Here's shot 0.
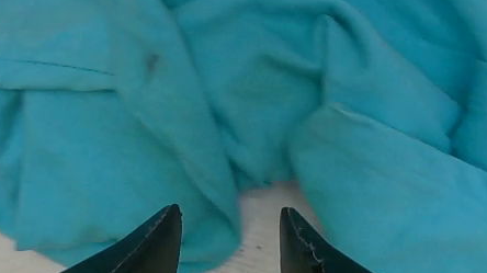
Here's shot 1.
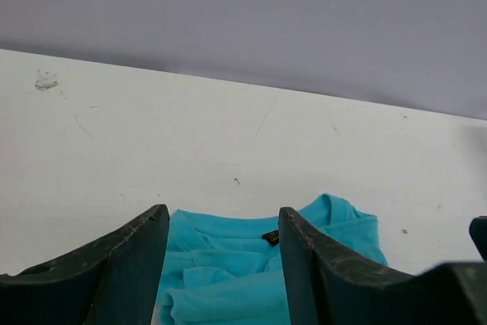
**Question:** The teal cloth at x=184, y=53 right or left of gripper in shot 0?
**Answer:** left

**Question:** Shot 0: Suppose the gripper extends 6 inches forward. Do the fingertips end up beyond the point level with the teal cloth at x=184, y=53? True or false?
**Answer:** true

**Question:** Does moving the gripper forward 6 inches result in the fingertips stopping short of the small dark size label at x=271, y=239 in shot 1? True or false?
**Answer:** false

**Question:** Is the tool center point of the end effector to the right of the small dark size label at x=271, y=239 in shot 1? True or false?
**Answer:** false

